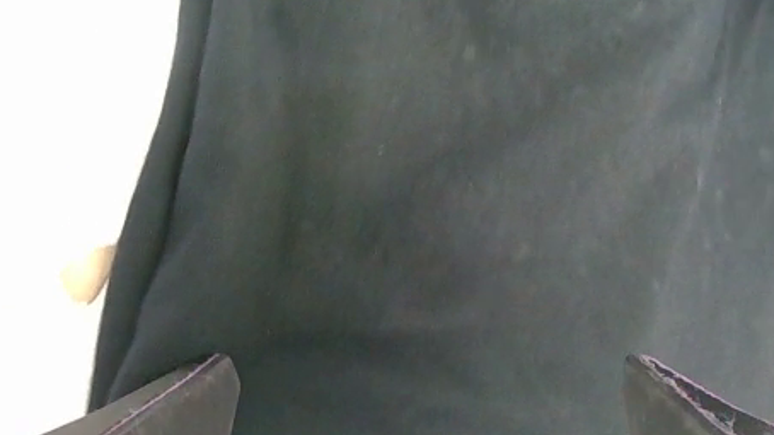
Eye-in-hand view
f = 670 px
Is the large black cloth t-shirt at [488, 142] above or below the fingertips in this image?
Above.

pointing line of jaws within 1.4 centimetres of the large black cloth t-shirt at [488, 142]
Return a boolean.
False

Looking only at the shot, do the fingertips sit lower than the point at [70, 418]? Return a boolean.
False.

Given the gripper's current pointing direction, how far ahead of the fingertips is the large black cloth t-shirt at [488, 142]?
Approximately 5.4 centimetres.

